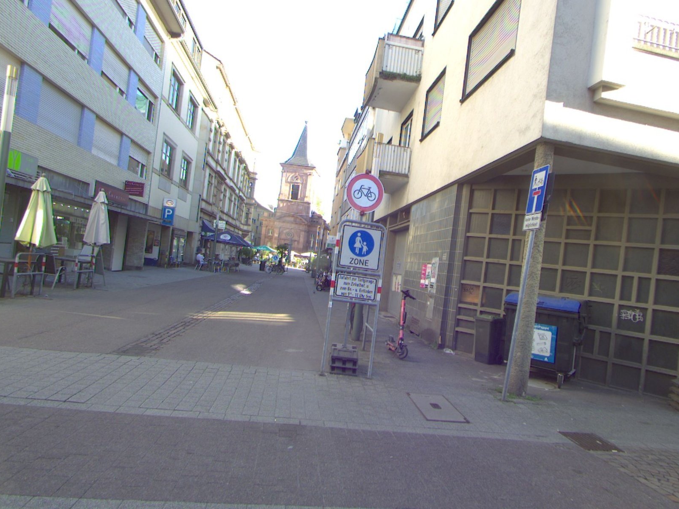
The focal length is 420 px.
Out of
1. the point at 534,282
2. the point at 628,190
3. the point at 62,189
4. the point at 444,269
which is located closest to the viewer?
the point at 534,282

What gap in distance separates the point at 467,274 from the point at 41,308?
8.84 m

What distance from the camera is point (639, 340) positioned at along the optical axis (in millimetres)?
6906

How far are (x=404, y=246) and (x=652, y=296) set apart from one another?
8902mm

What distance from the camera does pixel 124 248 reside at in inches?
878

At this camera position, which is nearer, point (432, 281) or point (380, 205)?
point (380, 205)

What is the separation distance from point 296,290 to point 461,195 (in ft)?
50.5

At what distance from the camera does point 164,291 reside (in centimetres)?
1494

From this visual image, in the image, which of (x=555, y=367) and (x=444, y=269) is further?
(x=444, y=269)

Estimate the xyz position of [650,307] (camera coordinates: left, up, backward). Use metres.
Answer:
(-5.33, -0.87, -6.81)

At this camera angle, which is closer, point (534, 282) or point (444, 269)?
point (534, 282)

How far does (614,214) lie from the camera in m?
7.27

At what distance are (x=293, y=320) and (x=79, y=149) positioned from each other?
10424 millimetres

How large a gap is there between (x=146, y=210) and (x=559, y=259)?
68.0ft

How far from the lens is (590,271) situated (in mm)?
7462

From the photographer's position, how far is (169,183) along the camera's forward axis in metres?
26.1

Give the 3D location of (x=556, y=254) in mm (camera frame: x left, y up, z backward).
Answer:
(-4228, 0, -7872)

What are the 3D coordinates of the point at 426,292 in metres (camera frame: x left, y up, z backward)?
(-2.23, -0.93, -10.58)

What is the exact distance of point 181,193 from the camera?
94.7 ft

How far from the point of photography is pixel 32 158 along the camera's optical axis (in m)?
13.0

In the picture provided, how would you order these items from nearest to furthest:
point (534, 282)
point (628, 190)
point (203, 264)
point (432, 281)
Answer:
point (534, 282)
point (628, 190)
point (432, 281)
point (203, 264)

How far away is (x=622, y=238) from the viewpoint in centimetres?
723

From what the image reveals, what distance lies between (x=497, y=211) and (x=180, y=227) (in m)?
25.2
